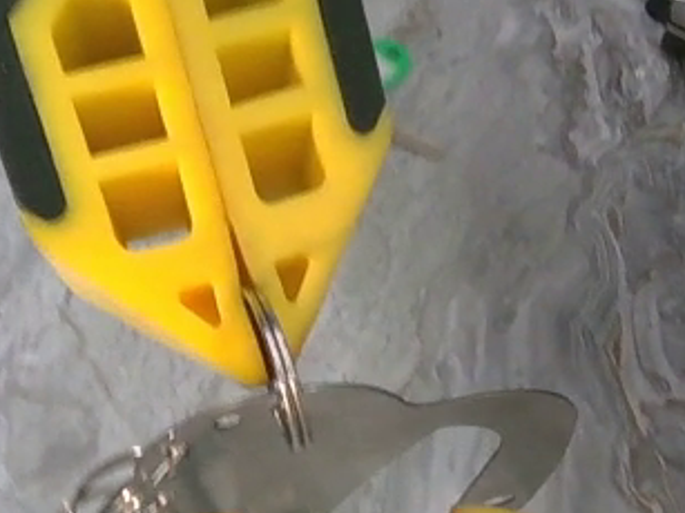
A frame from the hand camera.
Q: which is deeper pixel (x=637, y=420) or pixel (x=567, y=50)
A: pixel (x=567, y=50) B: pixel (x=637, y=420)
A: A: pixel (x=567, y=50)
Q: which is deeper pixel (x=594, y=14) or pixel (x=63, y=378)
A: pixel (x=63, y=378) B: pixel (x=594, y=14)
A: B: pixel (x=594, y=14)
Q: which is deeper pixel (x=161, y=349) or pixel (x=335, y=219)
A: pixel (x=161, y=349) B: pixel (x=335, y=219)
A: A: pixel (x=161, y=349)
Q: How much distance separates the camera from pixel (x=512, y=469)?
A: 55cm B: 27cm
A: B: 27cm
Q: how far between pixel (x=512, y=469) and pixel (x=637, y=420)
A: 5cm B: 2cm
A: A: 5cm
